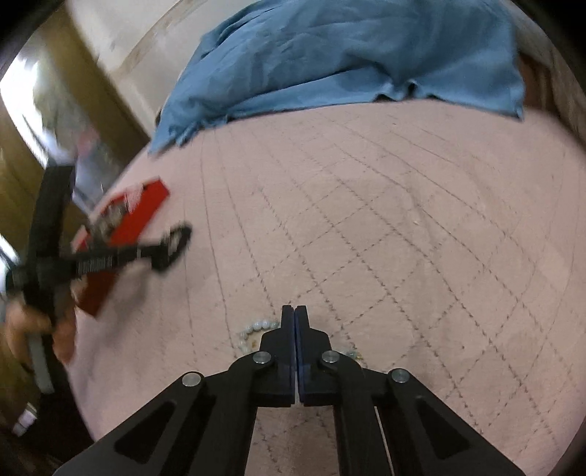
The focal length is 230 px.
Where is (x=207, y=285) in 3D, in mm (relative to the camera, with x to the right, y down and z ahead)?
(-67, 28, 175)

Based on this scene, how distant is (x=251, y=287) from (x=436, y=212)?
0.485ft

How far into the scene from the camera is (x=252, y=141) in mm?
324

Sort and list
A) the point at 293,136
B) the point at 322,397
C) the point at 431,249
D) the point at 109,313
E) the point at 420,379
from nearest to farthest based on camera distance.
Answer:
the point at 322,397 → the point at 420,379 → the point at 431,249 → the point at 109,313 → the point at 293,136

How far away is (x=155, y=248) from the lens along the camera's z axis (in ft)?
0.670

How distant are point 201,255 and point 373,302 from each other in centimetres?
15.6

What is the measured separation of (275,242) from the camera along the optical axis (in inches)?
6.98

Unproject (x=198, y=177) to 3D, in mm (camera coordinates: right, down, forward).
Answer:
(-142, -115, 316)

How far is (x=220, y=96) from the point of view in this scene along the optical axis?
43.5 cm

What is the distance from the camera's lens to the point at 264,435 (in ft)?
0.303

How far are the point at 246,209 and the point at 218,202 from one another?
0.171ft

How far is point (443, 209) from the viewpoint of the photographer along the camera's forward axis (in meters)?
0.137

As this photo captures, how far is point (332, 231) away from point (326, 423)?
0.419ft

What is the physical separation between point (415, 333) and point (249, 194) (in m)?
0.201

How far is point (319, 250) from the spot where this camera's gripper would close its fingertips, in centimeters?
5.1

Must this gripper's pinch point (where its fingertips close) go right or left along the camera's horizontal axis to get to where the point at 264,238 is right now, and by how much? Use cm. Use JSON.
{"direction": "left", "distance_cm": 2.1}

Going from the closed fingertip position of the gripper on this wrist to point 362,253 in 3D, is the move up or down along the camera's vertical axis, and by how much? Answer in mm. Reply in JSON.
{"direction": "up", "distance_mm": 35}

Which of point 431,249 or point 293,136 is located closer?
point 431,249

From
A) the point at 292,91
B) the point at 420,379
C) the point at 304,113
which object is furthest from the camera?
the point at 292,91

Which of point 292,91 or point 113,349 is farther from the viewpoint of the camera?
point 292,91

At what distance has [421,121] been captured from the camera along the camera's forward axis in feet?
0.708

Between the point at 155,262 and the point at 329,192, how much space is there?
7.38 inches

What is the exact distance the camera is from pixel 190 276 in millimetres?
189

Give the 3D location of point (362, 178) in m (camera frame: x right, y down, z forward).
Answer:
(0.065, -0.066, 0.188)

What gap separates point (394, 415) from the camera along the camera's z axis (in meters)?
0.050

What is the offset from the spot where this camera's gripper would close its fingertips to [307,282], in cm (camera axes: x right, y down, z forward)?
(1.0, -1.6, 1.7)

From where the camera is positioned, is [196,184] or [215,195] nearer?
[215,195]
